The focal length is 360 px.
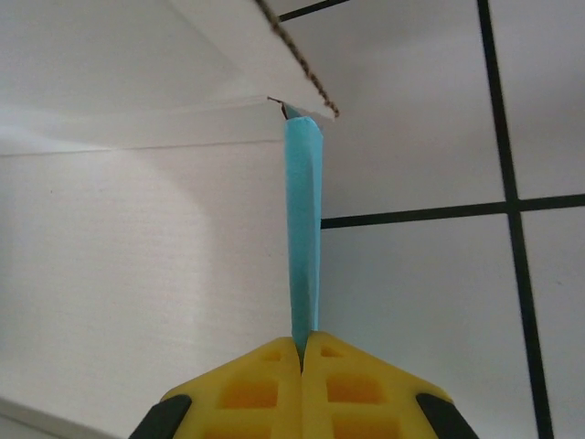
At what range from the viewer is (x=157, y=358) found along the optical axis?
155 millimetres

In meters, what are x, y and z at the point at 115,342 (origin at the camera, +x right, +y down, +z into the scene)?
(-0.082, 0.055, 0.166)

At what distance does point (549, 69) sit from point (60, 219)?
232 millimetres

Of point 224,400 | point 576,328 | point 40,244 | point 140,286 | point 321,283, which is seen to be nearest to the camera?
point 224,400

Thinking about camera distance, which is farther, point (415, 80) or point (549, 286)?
point (415, 80)

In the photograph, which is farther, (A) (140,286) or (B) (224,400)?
(A) (140,286)

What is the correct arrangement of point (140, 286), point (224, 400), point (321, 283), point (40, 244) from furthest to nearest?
1. point (40, 244)
2. point (140, 286)
3. point (321, 283)
4. point (224, 400)

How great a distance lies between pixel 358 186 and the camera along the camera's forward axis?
13.8cm

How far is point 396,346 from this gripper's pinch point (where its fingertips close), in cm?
4.4

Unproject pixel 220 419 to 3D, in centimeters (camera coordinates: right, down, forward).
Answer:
(-1.1, 3.1, 5.7)

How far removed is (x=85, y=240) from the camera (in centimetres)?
18.5

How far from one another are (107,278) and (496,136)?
7.00 inches

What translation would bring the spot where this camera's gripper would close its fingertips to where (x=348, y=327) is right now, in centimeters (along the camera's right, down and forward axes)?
(1.8, 0.3, 3.6)

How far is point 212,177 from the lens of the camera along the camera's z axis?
162 millimetres

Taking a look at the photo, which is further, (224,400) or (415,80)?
(415,80)

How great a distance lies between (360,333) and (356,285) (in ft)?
0.054

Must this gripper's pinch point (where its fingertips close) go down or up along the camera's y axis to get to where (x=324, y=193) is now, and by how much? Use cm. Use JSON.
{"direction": "up", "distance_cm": 4.6}

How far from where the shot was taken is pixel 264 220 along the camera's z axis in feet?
0.487

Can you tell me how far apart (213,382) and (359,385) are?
0.093ft

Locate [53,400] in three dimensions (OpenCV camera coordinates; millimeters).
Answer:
(-116, 86, 173)

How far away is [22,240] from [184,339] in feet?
0.421

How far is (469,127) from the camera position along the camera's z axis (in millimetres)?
126

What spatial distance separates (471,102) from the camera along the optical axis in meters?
0.128

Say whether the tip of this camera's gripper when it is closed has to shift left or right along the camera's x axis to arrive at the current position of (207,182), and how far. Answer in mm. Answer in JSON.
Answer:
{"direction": "left", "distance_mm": 41}

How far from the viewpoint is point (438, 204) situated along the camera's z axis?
125 millimetres

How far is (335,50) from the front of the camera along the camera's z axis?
0.505 feet

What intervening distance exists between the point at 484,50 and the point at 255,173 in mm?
98
